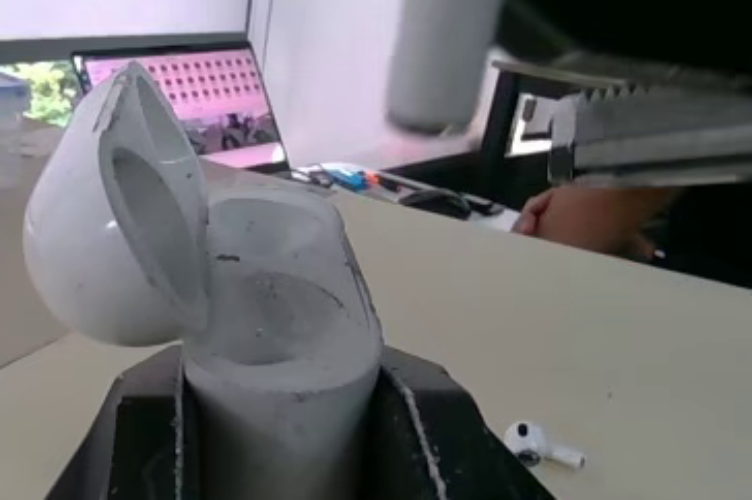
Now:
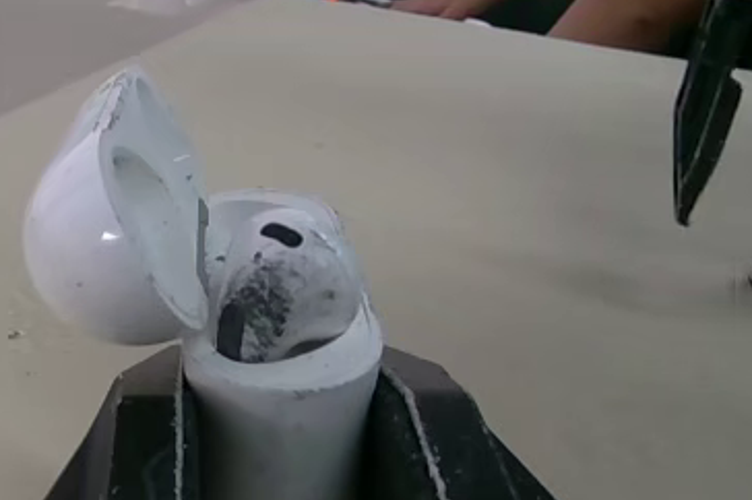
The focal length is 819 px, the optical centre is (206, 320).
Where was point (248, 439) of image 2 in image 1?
on the gripper
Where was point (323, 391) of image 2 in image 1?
moved
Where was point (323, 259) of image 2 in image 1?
moved
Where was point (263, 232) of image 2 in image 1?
on the gripper
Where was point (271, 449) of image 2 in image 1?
on the gripper
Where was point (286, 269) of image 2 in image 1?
moved
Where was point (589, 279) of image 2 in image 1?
out of view
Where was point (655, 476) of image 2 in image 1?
out of view
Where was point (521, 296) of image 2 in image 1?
out of view
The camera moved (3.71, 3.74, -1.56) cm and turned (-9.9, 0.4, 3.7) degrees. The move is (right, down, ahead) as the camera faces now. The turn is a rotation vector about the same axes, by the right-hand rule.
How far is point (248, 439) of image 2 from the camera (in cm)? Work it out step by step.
Same point in image 1: it moves with the camera, so can't triangulate
Depth: about 7.6 cm
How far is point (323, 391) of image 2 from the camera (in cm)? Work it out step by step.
Same point in image 1: it moved, so can't triangulate
Depth: about 7.3 cm
